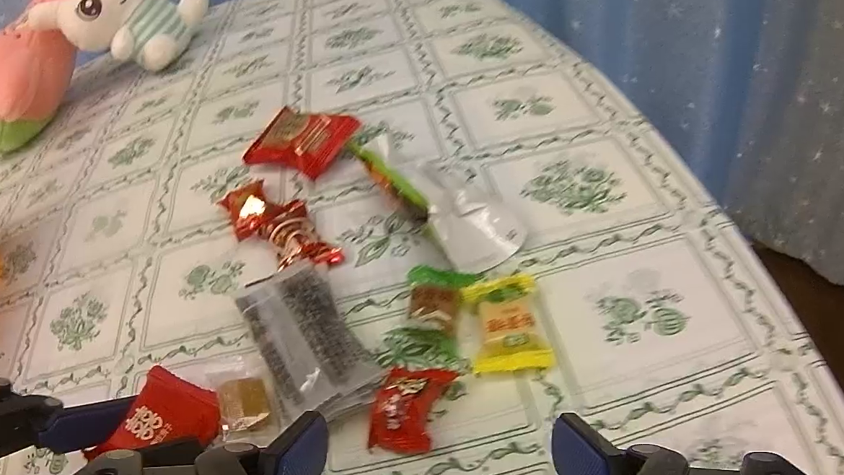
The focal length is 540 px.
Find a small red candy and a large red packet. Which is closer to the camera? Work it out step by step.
Small red candy: at (405, 408), depth: about 19.7 cm
Large red packet: at (300, 141), depth: about 31.1 cm
Comparison: 19.7 < 31.1
Closer: small red candy
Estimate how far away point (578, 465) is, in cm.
11.0
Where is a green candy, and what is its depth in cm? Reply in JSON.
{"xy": [433, 297], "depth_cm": 23.3}
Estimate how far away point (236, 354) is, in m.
0.247
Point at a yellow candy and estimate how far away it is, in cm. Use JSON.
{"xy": [509, 325], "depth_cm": 22.0}
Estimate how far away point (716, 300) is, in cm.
22.1
